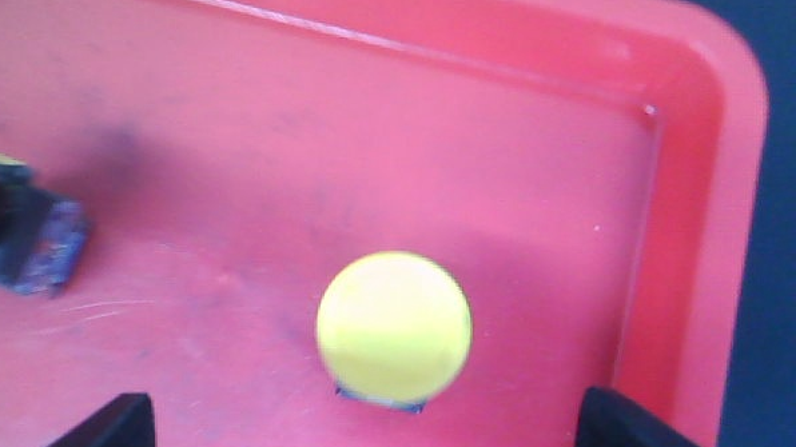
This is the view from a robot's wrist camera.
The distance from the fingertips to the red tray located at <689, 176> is 175 mm.
